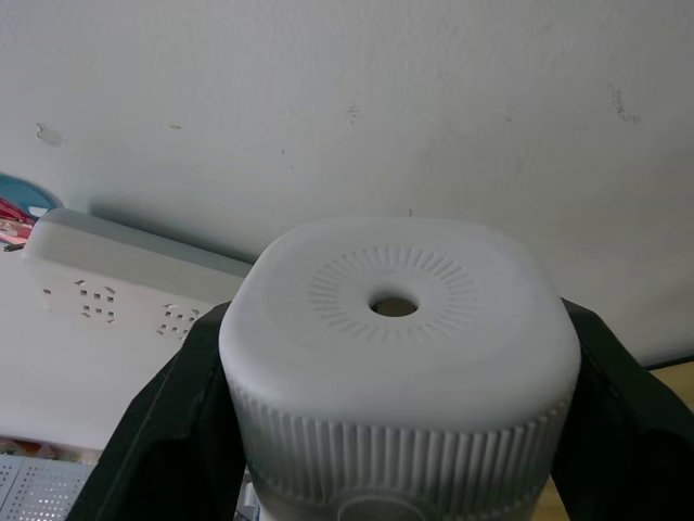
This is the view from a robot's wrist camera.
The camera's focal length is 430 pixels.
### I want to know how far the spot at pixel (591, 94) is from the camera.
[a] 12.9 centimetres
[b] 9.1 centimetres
[a]

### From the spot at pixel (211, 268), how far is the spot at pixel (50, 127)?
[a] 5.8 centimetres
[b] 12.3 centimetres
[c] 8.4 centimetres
[c]

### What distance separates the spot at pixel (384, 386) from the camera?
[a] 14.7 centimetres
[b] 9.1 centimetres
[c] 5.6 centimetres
[c]

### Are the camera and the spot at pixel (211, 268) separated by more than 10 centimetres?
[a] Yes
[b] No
[a]

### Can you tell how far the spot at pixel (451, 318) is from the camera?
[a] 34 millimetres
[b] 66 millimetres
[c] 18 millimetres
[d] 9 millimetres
[b]

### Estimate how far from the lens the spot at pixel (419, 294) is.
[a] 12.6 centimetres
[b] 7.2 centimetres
[b]

